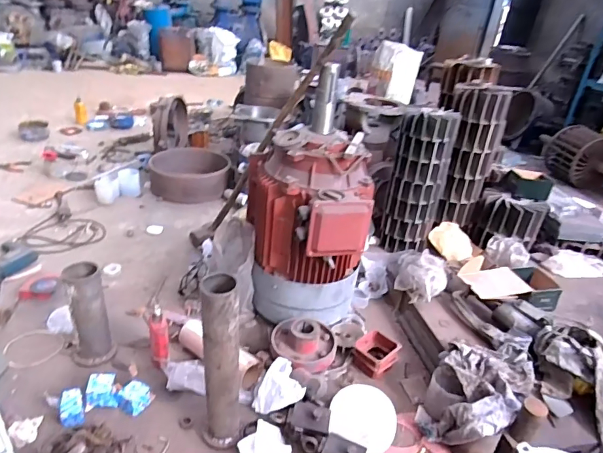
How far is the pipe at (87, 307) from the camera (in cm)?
120.3
